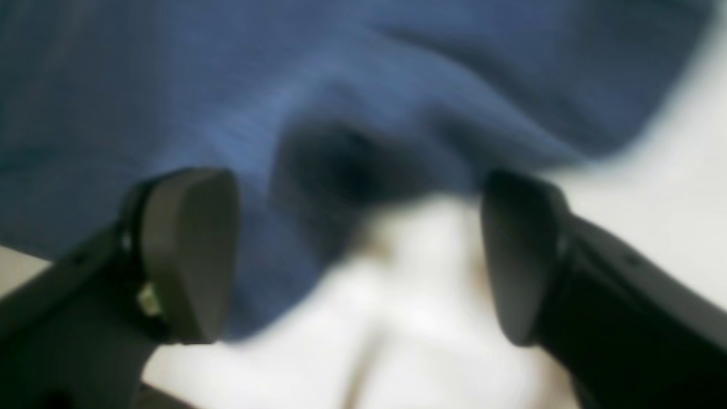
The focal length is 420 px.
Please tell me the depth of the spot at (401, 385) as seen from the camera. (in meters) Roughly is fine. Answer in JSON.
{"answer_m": 0.18}
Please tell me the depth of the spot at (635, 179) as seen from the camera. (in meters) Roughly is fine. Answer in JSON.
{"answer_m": 0.15}
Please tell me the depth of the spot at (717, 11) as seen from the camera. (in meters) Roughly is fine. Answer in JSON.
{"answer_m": 0.13}
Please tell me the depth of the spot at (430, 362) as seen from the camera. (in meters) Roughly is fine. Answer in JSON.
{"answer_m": 0.18}
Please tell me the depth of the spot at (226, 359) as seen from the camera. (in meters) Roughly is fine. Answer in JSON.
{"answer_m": 0.22}
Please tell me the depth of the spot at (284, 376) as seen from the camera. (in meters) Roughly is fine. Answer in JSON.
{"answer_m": 0.21}
